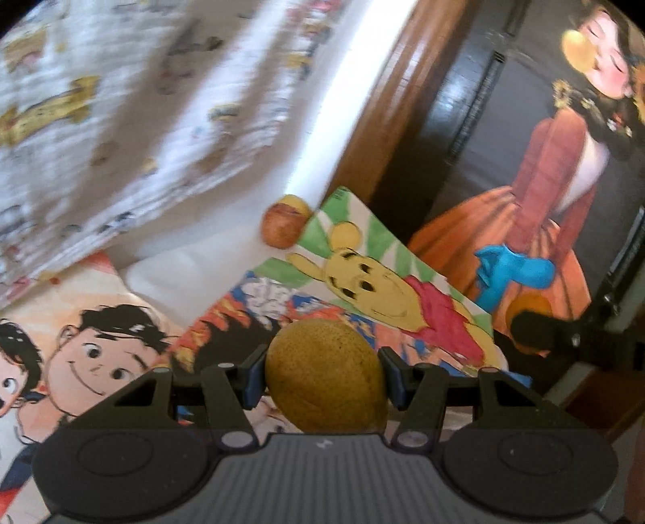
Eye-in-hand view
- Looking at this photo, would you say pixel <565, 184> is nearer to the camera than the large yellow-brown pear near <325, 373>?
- Nope
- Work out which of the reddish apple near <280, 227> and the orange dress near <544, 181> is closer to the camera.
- It's the reddish apple.
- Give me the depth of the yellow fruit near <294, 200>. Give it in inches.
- Close to 18.2in.
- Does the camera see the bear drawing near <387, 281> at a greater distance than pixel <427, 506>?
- Yep
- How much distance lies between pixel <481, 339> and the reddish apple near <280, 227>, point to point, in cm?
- 37.2cm or so.
